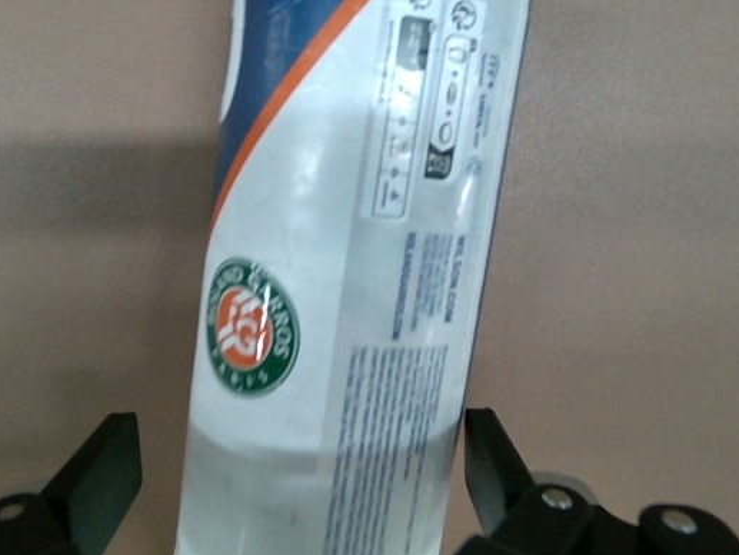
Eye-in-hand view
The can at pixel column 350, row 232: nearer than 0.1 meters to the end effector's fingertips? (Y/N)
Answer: Y
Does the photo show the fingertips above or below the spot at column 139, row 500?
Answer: above
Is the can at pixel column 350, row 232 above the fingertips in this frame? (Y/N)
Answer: Y
